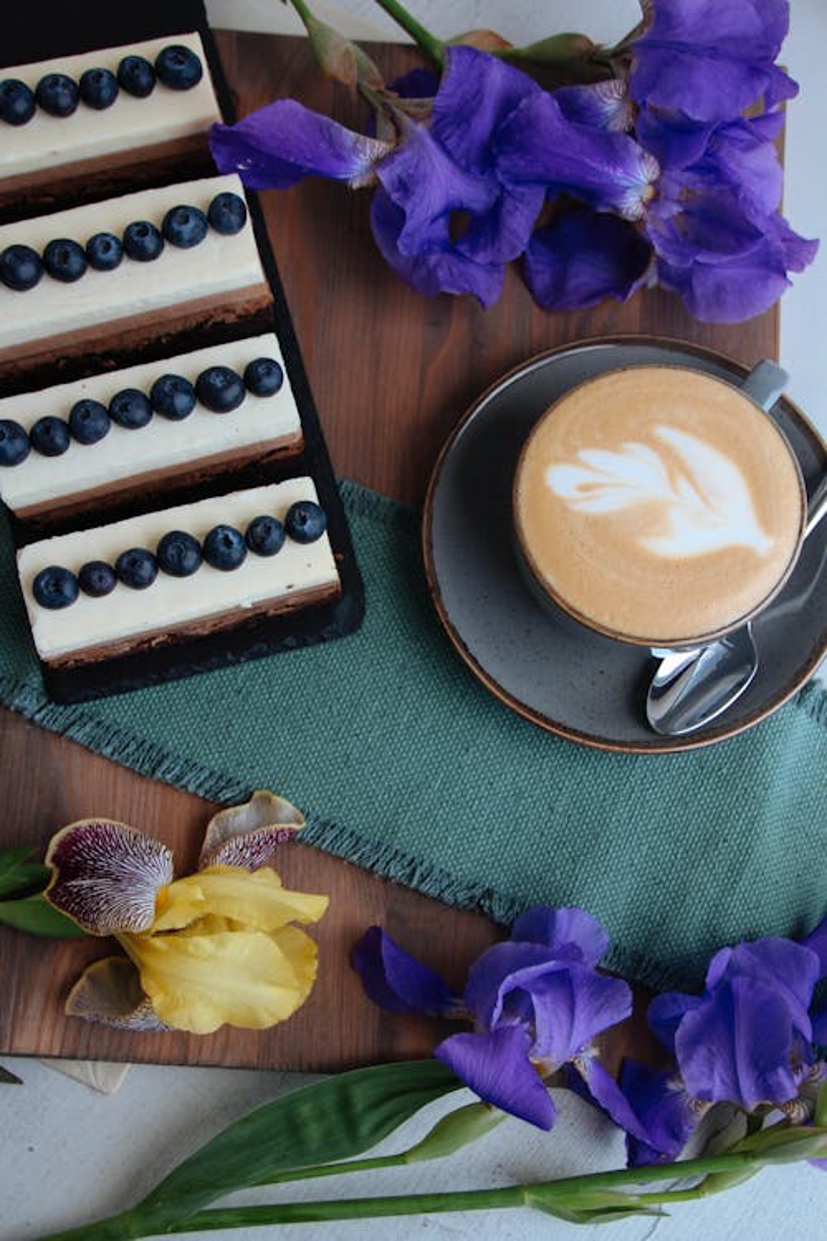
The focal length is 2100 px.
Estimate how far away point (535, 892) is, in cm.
80.1
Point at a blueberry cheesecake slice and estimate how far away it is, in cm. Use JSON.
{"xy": [177, 573], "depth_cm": 75.9}
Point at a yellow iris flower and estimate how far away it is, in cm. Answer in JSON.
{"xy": [189, 925], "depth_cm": 77.0}
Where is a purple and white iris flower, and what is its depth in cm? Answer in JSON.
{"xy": [516, 1010], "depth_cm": 77.2}
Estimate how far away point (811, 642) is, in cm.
79.4
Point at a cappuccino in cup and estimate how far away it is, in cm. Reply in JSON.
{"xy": [657, 505], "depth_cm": 76.8}
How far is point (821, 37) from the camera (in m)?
0.92
